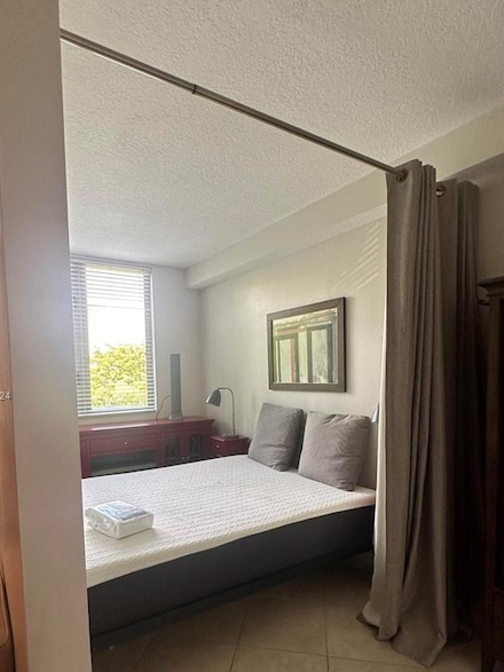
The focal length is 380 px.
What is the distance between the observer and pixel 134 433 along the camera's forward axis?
3458 mm

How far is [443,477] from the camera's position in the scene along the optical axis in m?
1.79

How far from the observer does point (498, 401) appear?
1.58 metres

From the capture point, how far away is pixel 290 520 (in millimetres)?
1835

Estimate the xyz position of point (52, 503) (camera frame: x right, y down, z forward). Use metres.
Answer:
(-0.40, 0.33, 0.69)

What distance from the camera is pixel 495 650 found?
1.47m

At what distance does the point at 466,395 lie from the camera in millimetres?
1945

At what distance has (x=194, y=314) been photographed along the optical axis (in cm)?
442

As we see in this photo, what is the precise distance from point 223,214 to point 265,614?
105 inches

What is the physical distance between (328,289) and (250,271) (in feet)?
3.34

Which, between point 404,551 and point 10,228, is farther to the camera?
point 404,551

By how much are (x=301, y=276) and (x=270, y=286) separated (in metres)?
0.38

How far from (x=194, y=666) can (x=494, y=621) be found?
4.28ft

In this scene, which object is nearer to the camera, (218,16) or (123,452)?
(218,16)

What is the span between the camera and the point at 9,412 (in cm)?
76

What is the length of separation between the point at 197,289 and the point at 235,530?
10.3ft

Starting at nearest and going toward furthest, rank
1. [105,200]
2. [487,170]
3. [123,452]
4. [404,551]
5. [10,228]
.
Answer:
[10,228]
[404,551]
[487,170]
[105,200]
[123,452]

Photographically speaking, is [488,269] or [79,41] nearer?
[79,41]

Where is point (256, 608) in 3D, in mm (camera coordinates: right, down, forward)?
(22, 1563, 1978)

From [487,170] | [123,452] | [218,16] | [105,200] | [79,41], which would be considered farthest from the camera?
[123,452]

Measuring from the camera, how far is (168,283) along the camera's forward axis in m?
4.28

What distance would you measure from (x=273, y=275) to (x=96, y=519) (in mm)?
2441

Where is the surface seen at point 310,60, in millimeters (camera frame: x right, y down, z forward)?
(208, -1003, 1641)
